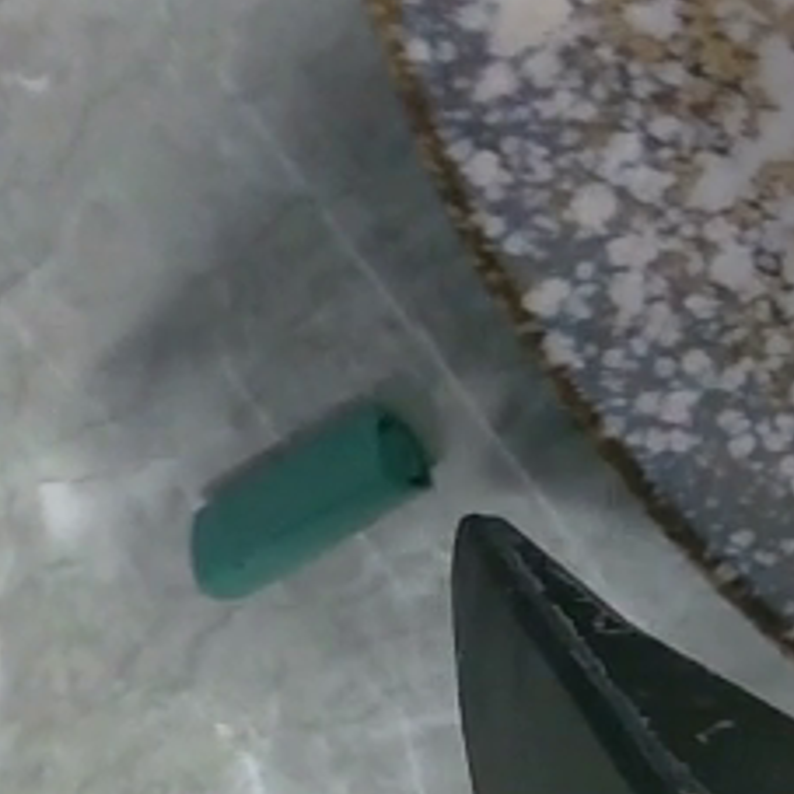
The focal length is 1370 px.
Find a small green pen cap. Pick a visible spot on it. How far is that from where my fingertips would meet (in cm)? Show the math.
Where the fingertips would meet: pixel (217, 543), depth ≈ 14.9 cm
Small green pen cap: pixel (313, 501), depth ≈ 16.2 cm
Ahead = object depth − fingertip depth = 16.2 − 14.9 = 1.3 cm
Right of the fingertips ≈ 1.1 cm
Down from the fingertips ≈ -0.3 cm
Straight-line distance = √(ahead² + right² + down²) = √(1.3² + 1.1² + (-0.3)²) = 1.7 cm
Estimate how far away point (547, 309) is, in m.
0.128
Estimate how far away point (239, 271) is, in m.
0.160
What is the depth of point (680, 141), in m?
0.126
